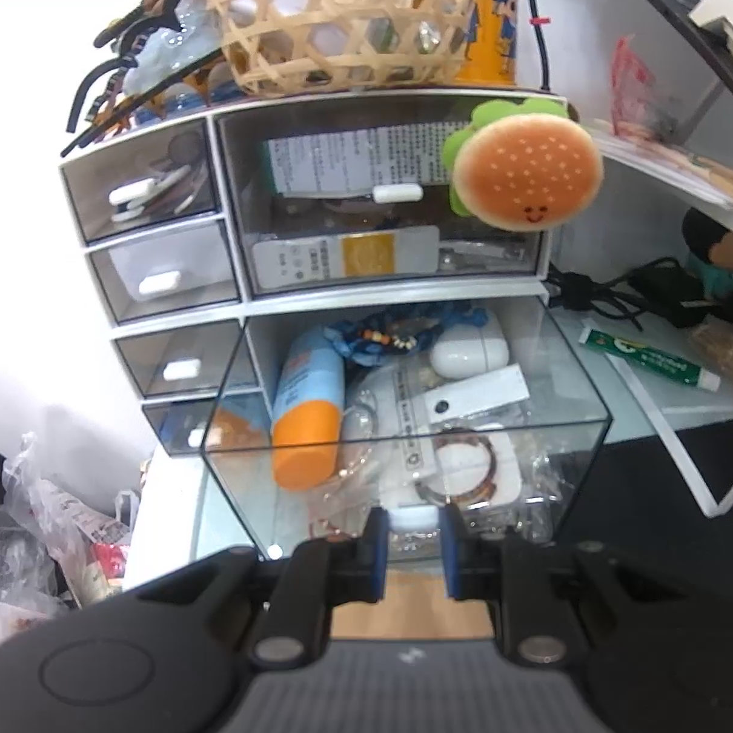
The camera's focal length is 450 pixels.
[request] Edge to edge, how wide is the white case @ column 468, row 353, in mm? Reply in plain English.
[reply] For the white case @ column 468, row 353, the width is 40 millimeters.
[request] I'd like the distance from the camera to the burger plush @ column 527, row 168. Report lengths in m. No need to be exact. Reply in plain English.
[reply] From the viewpoint of this photo, the burger plush @ column 527, row 168 is 0.14 meters away.
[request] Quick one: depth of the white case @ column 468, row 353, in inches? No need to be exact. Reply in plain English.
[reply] The white case @ column 468, row 353 is at a depth of 9 inches.
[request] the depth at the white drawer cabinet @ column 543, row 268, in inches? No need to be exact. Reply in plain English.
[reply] The white drawer cabinet @ column 543, row 268 is at a depth of 8 inches.
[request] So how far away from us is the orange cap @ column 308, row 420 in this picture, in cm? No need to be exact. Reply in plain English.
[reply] Seen from the camera, the orange cap @ column 308, row 420 lies at a depth of 20 centimeters.
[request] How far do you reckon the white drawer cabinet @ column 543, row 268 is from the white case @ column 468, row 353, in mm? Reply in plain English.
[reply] The white drawer cabinet @ column 543, row 268 and the white case @ column 468, row 353 are 56 millimeters apart.
